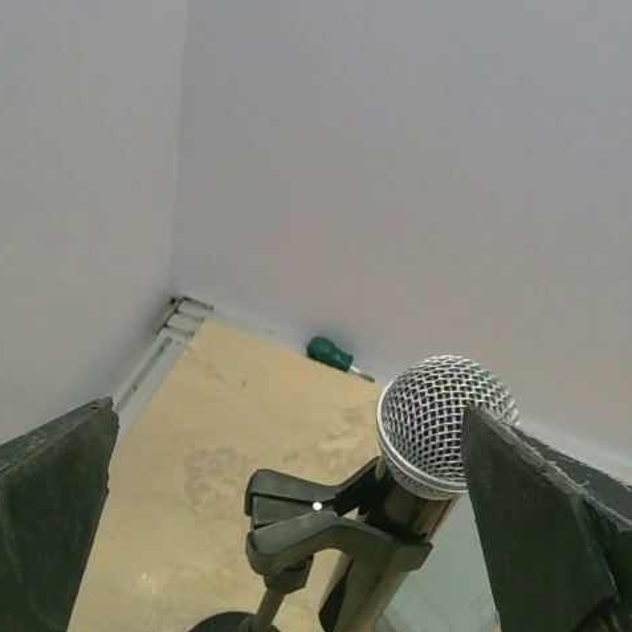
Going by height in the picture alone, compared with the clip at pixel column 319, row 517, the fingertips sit higher.
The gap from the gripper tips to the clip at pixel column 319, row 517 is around 0.107 meters.
